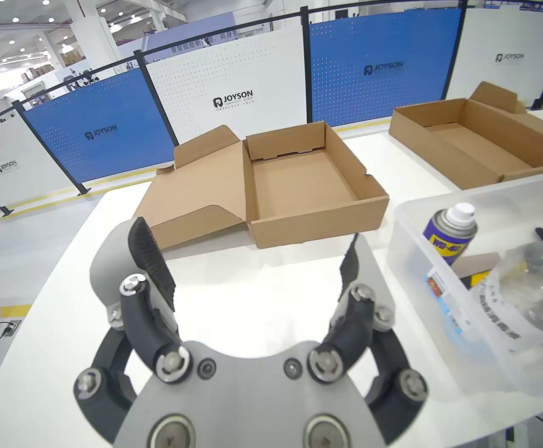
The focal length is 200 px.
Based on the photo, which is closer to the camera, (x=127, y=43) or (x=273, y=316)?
(x=273, y=316)

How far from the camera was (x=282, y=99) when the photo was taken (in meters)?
2.056

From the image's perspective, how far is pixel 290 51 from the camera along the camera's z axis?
1792mm

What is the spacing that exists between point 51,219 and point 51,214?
0.382 ft

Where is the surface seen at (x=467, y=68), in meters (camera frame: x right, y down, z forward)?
(2.280, -1.710, 1.918)

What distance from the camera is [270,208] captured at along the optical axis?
419 millimetres

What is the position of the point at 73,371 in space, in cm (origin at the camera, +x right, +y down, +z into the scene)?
(-26.1, 20.6, 26.3)

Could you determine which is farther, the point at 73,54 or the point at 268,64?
the point at 73,54

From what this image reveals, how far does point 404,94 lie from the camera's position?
208.6cm

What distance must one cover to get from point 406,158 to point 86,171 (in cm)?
326.9

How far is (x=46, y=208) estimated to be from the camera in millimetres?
2520

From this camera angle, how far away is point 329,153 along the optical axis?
1.666 feet

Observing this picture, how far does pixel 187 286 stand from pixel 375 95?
267.5 centimetres

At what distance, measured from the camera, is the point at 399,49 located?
1790 millimetres

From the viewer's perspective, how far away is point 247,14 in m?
2.035

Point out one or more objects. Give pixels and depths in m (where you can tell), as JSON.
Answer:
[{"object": "spray can", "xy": [449, 238], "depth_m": 0.203}, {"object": "clear bag", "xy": [518, 279]}]

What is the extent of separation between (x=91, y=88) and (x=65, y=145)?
2.634 ft

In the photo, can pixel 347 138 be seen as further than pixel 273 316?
Yes
